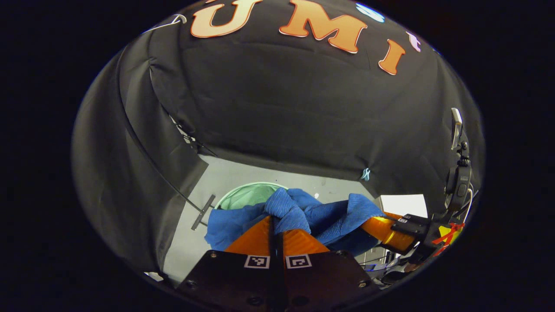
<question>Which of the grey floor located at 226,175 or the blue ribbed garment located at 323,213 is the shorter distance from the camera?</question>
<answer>blue ribbed garment</answer>
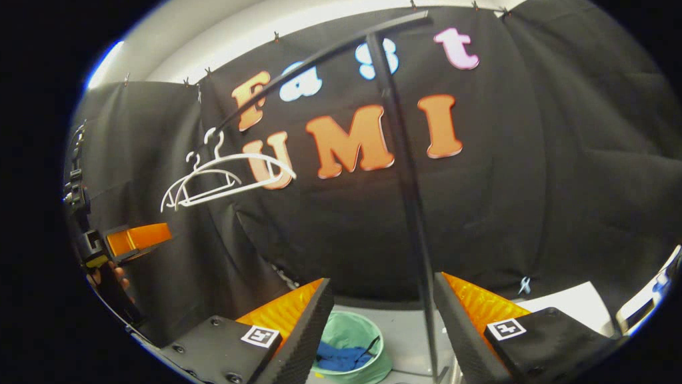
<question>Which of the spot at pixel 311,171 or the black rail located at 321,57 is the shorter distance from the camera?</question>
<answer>black rail located at 321,57</answer>
